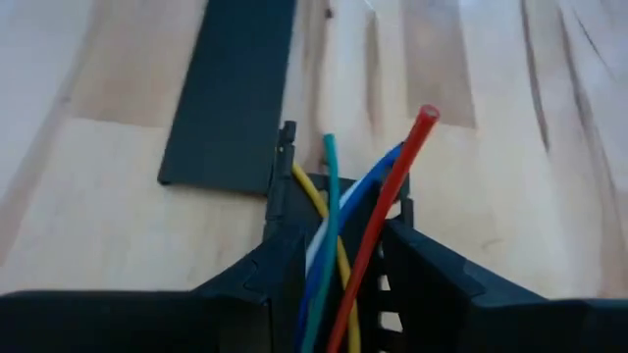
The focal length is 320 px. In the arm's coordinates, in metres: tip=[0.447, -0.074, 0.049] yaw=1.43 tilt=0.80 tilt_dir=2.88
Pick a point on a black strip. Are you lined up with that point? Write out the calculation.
Black strip: at (219, 155)
Going straight down, the gripper lands at: (335, 249)
Gap right in the image ≈ -0.053 m
Gap up in the image ≈ 0.044 m
Image right, in the arm's axes = (cos(yaw), sin(yaw)) = (cos(1.43), sin(1.43)) = (0.140, 0.990)
Image up, in the arm's axes = (-sin(yaw), cos(yaw)) = (-0.990, 0.140)
Move = gap right × image right + gap up × image up = -0.053 × (0.140, 0.990) + 0.044 × (-0.990, 0.140) = (-0.051, -0.046) m
Goal = tip + move = (0.447, -0.074) + (-0.051, -0.046) = (0.396, -0.120) m
Distance to move = √((-0.051)² + (-0.046)²) = 0.069 m
Lined up (within 0.02 m)? 0.069 ≥ 0.02, so no
